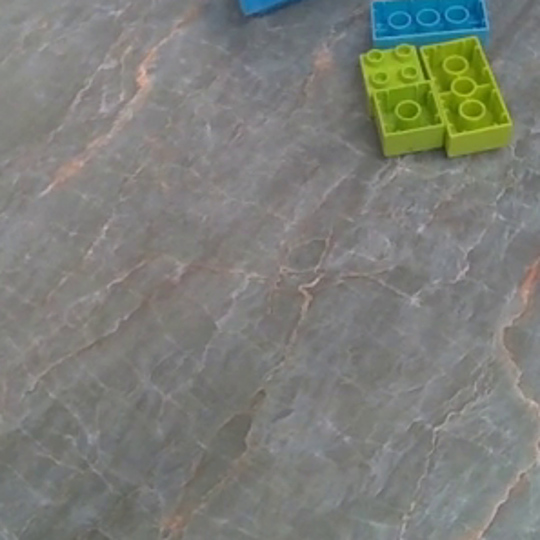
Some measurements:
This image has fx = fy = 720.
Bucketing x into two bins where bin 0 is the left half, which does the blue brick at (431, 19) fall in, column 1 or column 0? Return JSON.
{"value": "column 1"}
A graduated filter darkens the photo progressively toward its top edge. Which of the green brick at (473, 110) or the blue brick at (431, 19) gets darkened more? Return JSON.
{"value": "the blue brick"}
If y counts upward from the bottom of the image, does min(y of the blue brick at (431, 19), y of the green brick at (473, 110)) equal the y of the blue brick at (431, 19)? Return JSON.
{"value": "no"}
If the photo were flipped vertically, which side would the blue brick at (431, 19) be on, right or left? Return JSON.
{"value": "right"}
